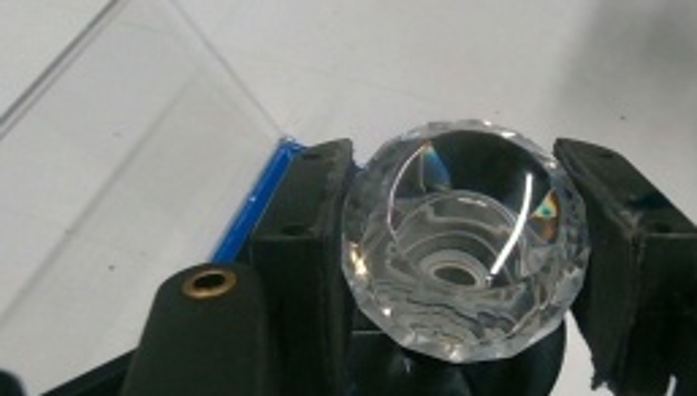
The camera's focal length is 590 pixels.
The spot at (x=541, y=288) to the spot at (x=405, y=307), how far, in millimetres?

Around 21 millimetres.

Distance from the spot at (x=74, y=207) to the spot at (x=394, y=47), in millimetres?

Around 166 millimetres.

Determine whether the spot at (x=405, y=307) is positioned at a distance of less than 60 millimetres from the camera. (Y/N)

N.

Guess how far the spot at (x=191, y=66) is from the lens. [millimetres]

Around 238 millimetres.

